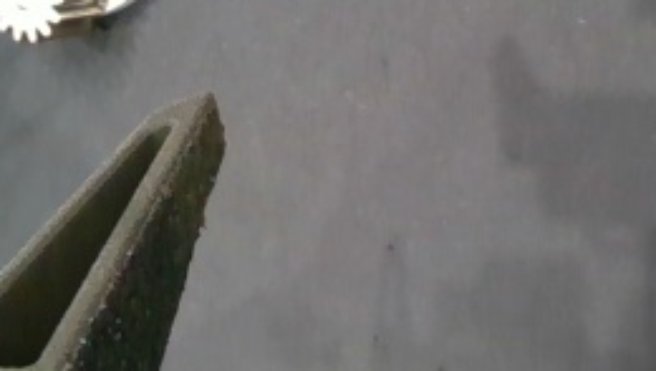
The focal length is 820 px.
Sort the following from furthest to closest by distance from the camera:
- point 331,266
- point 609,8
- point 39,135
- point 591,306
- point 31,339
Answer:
point 39,135 → point 331,266 → point 591,306 → point 609,8 → point 31,339

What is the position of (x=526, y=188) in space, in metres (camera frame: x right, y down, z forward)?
(0.079, 0.001, 0.318)

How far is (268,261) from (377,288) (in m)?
0.05

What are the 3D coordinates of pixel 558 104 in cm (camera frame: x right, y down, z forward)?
(8.8, -3.1, 30.3)

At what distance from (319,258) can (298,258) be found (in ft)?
0.03

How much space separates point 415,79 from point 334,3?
45mm

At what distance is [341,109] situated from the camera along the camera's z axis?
34.5 cm

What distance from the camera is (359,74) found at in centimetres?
33.6

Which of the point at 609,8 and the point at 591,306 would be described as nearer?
the point at 609,8

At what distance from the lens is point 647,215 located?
0.30m

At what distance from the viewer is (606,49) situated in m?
0.29

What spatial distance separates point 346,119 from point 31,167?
17.5 centimetres

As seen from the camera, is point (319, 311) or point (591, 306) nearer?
point (591, 306)

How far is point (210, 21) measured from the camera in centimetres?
36.1

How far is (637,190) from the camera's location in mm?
299

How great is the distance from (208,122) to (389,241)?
23.6 cm

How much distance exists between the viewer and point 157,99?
38.5 cm

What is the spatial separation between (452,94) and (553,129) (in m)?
0.04

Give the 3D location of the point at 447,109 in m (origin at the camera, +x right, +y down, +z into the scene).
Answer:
(0.048, -0.030, 0.324)

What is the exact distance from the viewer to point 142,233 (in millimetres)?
100

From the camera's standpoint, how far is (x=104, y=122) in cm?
40.1

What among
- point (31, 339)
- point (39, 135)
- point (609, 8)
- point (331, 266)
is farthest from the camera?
point (39, 135)
